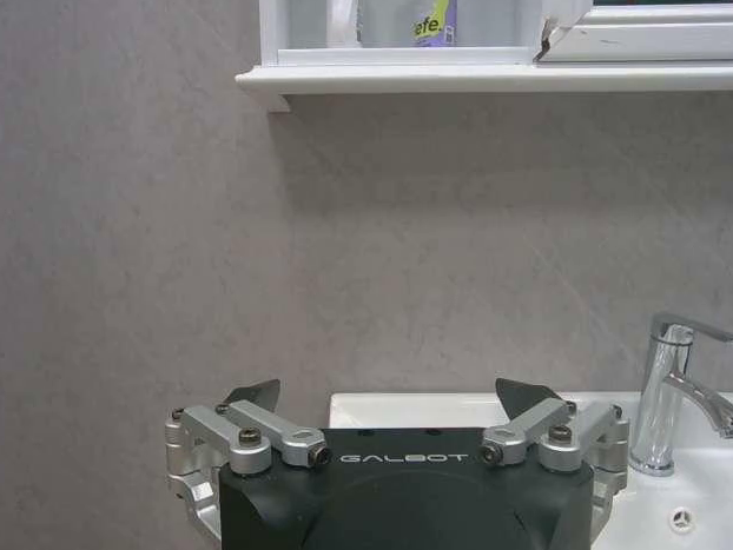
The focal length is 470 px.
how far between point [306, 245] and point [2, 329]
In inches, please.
17.1 inches
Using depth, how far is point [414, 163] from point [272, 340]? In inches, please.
11.6 inches
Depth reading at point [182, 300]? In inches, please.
24.1 inches
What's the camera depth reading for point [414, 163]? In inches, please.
22.7 inches
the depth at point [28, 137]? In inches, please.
23.1 inches
